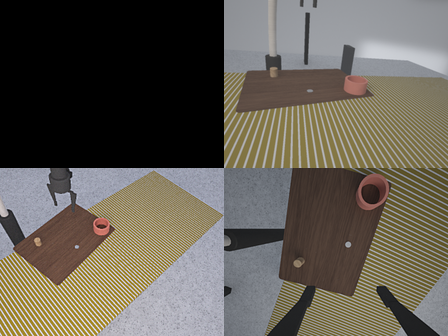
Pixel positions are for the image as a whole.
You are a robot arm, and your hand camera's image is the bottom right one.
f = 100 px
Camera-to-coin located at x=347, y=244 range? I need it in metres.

0.390

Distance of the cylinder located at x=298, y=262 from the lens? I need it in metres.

0.376

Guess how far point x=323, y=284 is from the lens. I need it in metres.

0.438

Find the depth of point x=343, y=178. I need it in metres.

0.339

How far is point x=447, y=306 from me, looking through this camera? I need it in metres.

1.426

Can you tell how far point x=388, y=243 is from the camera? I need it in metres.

0.387

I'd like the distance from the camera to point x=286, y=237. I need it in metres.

0.394

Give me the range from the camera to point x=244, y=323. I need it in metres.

1.630

